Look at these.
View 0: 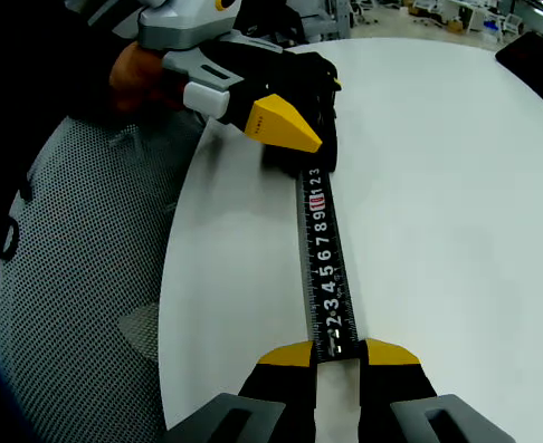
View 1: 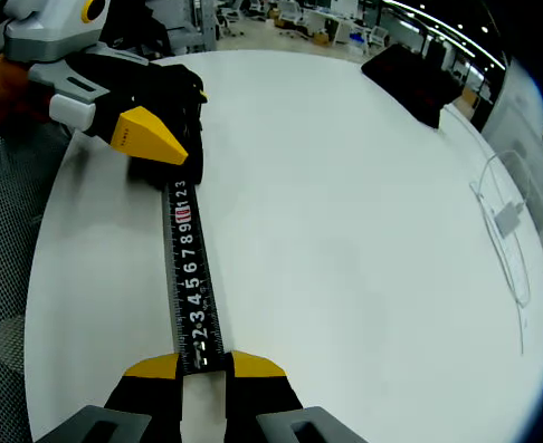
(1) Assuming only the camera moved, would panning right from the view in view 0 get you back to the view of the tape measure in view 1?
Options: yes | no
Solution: yes
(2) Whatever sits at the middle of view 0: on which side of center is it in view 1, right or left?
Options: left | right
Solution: left
